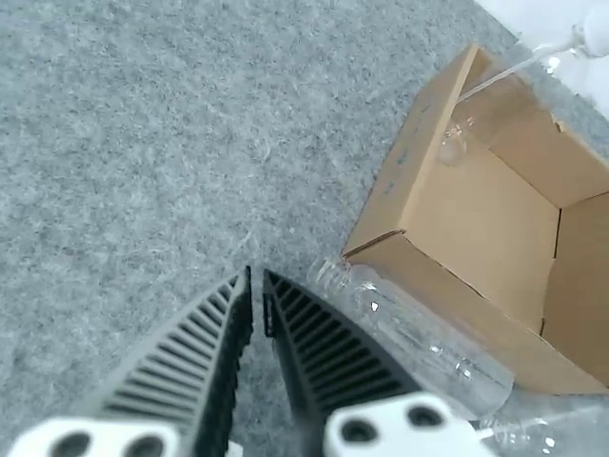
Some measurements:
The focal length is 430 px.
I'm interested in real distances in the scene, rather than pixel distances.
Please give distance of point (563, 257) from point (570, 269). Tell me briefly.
It comes to 0.017 m.
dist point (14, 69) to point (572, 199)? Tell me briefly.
That's roughly 0.386 m.
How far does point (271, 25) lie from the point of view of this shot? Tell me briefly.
Roughly 0.270 m.
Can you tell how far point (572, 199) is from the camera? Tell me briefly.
It's roughly 0.350 m from the lens.
